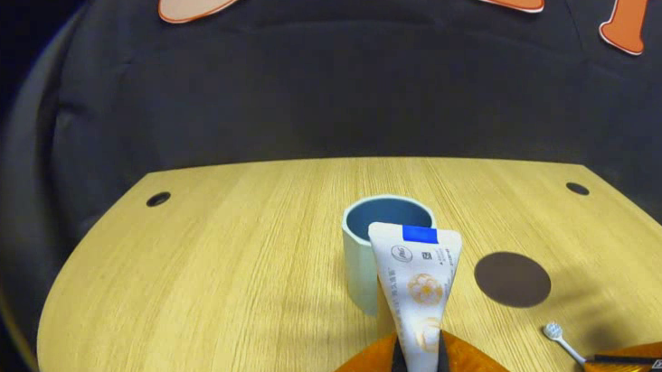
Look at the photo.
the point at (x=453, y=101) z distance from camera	19.8in
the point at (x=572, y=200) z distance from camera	16.6in
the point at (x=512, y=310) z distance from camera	9.3in
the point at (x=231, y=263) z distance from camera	14.0in
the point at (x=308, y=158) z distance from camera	24.0in
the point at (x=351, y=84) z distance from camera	20.0in
